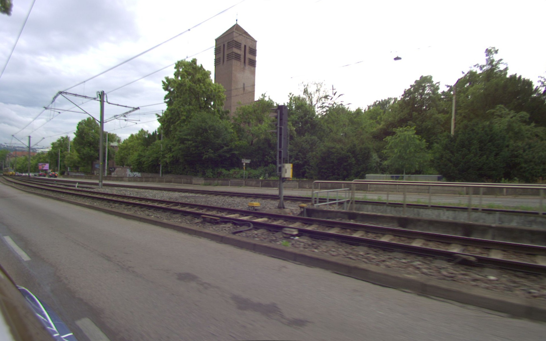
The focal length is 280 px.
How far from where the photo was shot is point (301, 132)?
43.0 m

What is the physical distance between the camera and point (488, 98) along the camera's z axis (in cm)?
3010

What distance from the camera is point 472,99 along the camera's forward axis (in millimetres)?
36403

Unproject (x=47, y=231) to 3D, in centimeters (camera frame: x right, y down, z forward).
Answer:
(-610, 165, 783)

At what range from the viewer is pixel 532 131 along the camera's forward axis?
976 inches

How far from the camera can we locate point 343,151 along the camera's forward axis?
26.6 m

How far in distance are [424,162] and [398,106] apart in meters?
19.1

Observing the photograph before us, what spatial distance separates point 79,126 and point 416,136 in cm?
8422

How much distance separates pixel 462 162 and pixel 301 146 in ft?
52.4

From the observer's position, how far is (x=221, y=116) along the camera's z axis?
1596 inches

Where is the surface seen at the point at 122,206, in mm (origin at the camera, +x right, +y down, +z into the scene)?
(-6392, 1568, 12423)

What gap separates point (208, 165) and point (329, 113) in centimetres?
1911

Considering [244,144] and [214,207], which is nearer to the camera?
[214,207]

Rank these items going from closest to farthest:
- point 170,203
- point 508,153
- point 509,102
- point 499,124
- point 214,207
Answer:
point 214,207 < point 170,203 < point 508,153 < point 499,124 < point 509,102

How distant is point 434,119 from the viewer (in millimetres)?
38764

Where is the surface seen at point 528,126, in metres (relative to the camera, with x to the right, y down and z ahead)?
(22.86, -3.69, 24.95)

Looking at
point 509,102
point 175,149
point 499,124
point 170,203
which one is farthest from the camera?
point 175,149

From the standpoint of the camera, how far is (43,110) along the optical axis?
20.7 meters

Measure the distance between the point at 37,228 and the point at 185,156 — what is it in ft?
90.6

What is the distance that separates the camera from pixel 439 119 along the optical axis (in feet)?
127

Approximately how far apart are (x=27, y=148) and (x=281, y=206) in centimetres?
5521

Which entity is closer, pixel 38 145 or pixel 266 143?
pixel 266 143

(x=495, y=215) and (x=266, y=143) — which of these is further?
(x=266, y=143)
